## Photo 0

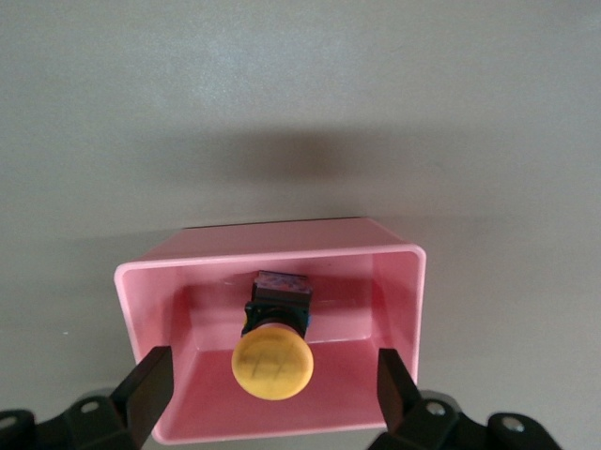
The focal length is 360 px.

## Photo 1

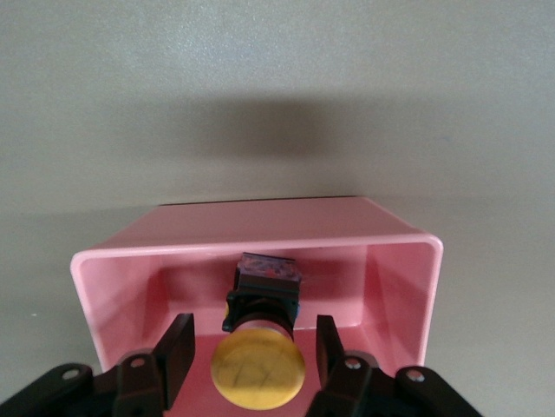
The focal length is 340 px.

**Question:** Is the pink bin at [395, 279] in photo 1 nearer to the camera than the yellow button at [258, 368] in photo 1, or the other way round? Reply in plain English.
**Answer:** The yellow button is closest.

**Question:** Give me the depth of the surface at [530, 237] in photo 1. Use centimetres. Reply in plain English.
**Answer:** It's roughly 21.6cm from the lens.

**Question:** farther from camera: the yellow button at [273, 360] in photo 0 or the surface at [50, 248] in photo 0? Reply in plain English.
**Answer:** The surface at [50, 248] in photo 0 is the more distant one.

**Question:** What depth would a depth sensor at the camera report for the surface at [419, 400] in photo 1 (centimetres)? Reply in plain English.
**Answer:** Estimated at 9.5cm.

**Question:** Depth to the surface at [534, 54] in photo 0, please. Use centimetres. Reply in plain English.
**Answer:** It's 21.3cm away.

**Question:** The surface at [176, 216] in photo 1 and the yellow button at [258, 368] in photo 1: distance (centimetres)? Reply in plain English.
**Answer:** roughly 8.4cm

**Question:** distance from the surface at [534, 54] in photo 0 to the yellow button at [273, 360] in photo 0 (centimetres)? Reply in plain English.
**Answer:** It's about 22.7cm.

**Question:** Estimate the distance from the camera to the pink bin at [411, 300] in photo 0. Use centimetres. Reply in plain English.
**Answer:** Approximately 18.5cm.

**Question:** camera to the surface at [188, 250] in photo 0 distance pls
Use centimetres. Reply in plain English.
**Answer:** About 18.2cm from the camera.

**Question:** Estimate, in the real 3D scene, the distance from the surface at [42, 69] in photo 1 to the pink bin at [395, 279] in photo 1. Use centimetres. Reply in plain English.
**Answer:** About 20.8cm apart.

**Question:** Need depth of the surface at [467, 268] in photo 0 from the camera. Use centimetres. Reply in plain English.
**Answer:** The camera is 25.4cm from the surface at [467, 268] in photo 0.

